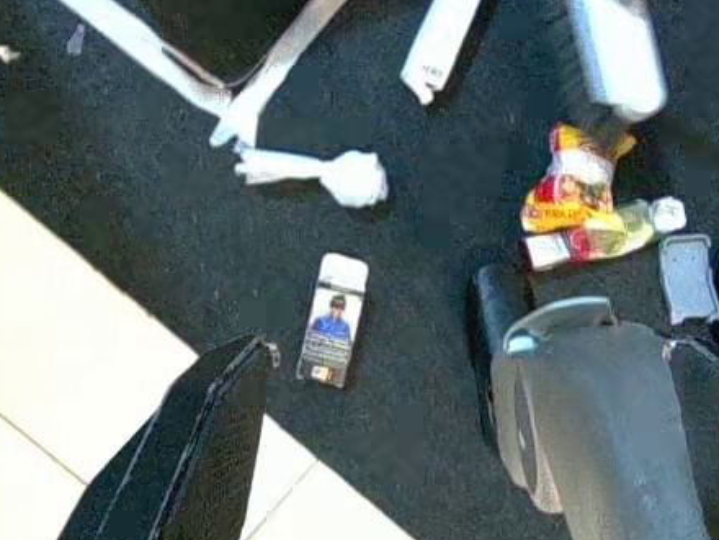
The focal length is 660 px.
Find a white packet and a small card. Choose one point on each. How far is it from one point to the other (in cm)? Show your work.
White packet: pixel (455, 12), depth ≈ 59.8 cm
Small card: pixel (334, 342), depth ≈ 63.7 cm
Gap across the image ≈ 32.5 cm
Depth gap = 63.7 − 59.8 = 3.9 cm
Straight-line distance = √(gap across the image² + depth gap²) = √(32.5² + 3.9²) = 32.7 cm
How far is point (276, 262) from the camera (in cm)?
65.0
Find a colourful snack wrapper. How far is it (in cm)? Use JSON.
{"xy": [579, 198], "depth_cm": 60.8}
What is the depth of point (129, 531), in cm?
6.6
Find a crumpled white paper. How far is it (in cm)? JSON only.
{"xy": [319, 172], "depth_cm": 62.1}
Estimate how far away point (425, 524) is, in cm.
68.1
